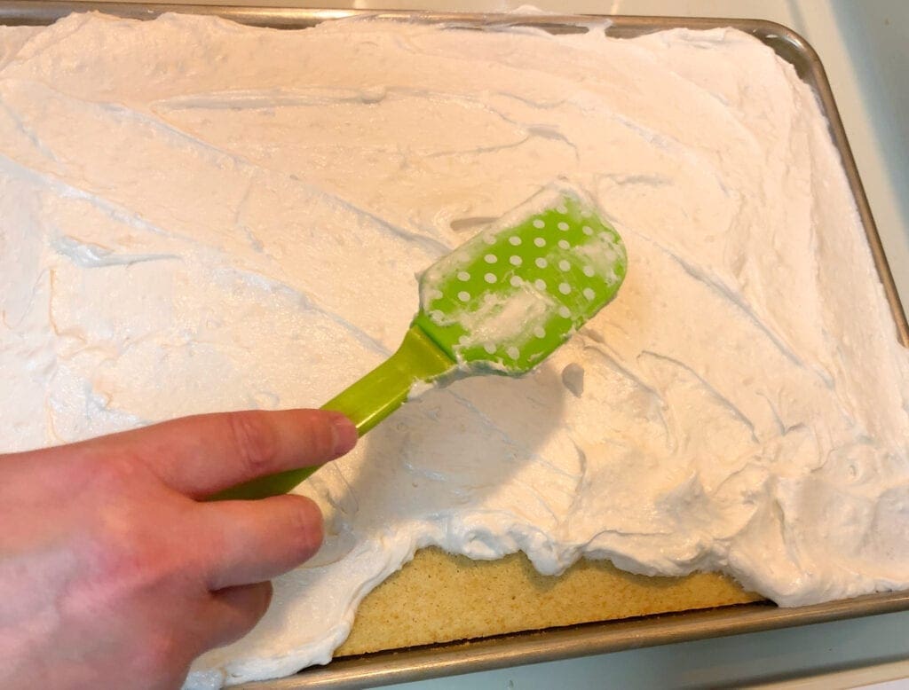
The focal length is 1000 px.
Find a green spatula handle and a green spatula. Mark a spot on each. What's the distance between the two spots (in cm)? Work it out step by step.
Green spatula handle: pixel (365, 404), depth ≈ 34.0 cm
Green spatula: pixel (486, 313), depth ≈ 35.8 cm
Difference in the image plane ≈ 5.2 cm
Depth difference = 35.8 - 34.0 = 1.8 cm
Distance = sqrt(difference in the image plane^2 + depth difference^2) = sqrt(5.2^2 + 1.8^2) = 5.5 cm
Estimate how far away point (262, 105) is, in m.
0.438
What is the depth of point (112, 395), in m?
0.380
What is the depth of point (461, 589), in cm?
39.6
